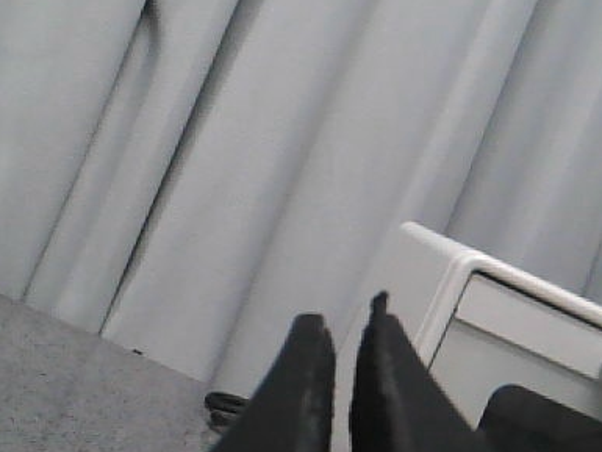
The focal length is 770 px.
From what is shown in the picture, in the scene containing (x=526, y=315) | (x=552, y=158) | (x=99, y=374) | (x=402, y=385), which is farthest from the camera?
(x=552, y=158)

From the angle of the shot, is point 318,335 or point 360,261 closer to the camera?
point 318,335

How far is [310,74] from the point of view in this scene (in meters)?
0.695

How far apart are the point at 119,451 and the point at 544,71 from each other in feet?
1.603

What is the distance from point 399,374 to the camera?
0.093m

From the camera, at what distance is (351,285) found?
0.713 metres

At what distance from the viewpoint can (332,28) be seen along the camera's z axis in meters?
0.697

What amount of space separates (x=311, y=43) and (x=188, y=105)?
4.93 inches

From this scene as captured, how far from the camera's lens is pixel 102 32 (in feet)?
2.254

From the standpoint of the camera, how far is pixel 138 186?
691 millimetres

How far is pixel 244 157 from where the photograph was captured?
69.3 cm

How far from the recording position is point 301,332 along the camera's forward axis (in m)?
0.105

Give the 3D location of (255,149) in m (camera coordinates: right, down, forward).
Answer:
(-0.041, -0.069, 0.692)

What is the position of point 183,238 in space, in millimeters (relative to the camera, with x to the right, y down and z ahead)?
(-104, 10, 697)

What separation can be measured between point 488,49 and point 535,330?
0.376 metres

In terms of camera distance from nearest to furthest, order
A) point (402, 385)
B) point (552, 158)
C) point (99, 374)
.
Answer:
point (402, 385), point (99, 374), point (552, 158)

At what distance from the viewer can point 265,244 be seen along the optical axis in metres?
0.719

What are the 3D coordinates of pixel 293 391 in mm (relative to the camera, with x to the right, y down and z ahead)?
(-1, 18, 89)

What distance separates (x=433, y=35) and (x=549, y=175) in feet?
0.548

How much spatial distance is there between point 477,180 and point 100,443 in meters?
0.405

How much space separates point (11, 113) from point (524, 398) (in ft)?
1.716

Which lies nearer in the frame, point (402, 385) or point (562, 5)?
point (402, 385)

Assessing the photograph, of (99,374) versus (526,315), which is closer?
(526,315)
